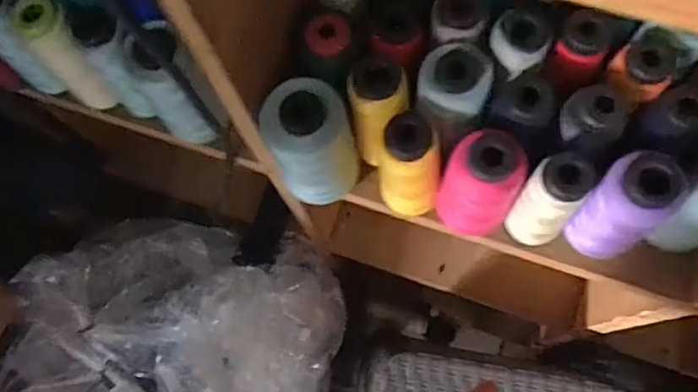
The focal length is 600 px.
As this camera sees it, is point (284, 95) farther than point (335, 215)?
No

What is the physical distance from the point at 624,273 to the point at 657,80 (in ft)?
0.53

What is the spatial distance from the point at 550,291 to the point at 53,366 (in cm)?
64.4

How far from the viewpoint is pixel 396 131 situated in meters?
0.37

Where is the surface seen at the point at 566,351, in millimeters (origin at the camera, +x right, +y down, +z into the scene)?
(357, 256, 986)

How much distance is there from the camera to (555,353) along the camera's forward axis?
3.256ft

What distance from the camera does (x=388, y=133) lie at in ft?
1.24

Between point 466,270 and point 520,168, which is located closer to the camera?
point 520,168

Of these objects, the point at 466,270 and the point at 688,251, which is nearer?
the point at 688,251

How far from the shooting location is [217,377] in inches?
27.28

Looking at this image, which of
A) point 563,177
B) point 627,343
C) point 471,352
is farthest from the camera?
point 471,352

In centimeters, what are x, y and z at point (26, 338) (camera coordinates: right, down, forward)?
(-39.6, 17.5, 73.9)

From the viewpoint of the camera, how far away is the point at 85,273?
27.80 inches

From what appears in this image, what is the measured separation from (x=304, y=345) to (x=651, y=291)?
0.39m

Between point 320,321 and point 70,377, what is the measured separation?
12.31 inches

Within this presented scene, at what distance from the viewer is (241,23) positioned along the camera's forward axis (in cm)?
33.4

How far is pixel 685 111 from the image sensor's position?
36.7 centimetres

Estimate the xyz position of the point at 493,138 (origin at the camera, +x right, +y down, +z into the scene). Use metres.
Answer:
(0.088, -0.035, 0.368)

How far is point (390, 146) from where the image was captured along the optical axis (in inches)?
14.83

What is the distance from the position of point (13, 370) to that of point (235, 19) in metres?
0.61

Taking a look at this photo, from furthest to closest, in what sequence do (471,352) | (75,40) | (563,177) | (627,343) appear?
(471,352) → (627,343) → (75,40) → (563,177)

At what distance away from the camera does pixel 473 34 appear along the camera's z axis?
1.309 feet

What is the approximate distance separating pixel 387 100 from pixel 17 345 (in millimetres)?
592
